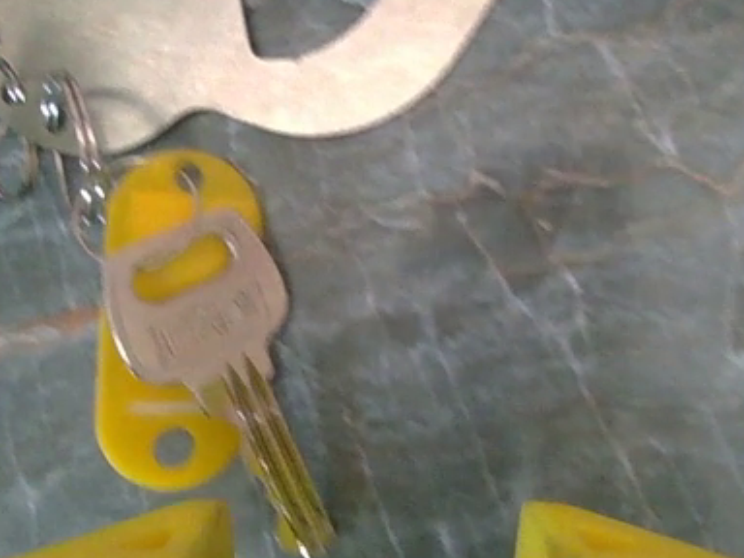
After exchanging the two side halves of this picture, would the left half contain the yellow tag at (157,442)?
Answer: no
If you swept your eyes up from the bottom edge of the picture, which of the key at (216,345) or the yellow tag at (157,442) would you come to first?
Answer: the yellow tag
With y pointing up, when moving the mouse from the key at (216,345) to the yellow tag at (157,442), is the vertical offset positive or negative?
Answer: negative
